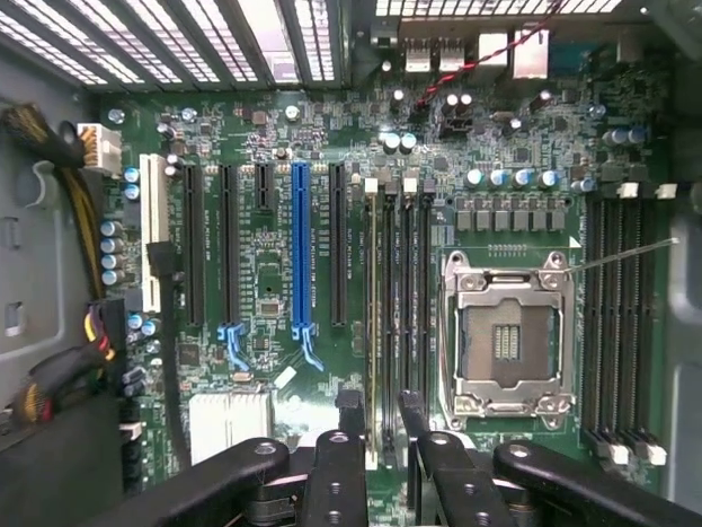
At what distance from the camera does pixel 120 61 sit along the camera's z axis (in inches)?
8.25

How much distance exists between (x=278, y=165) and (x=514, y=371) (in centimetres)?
17.8

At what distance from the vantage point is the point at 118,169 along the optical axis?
24.9 cm

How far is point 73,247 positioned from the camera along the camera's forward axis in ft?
0.781

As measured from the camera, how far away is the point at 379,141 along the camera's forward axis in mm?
251

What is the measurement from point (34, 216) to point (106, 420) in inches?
4.22

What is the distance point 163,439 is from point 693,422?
0.295 meters

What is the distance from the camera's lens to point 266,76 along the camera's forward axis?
0.232 meters

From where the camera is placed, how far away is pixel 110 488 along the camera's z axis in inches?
8.84

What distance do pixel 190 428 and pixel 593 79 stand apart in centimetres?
29.9

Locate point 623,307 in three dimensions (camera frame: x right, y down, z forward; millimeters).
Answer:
(154, 25, 250)

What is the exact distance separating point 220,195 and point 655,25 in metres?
0.238

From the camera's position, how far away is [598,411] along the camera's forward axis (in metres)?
0.255

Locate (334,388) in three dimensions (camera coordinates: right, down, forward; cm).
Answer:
(-1.0, 7.2, 25.5)

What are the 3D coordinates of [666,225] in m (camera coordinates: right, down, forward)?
(0.179, -0.022, 0.252)

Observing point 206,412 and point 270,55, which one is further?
point 206,412

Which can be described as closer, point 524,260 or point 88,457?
point 88,457

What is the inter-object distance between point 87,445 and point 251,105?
0.636 feet

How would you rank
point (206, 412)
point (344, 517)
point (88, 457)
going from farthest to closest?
point (206, 412)
point (88, 457)
point (344, 517)

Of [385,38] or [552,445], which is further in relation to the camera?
[552,445]

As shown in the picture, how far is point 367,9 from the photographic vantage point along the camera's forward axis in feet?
0.674

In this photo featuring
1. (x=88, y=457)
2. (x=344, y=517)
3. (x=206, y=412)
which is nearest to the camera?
(x=344, y=517)

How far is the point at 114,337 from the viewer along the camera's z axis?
0.237 meters
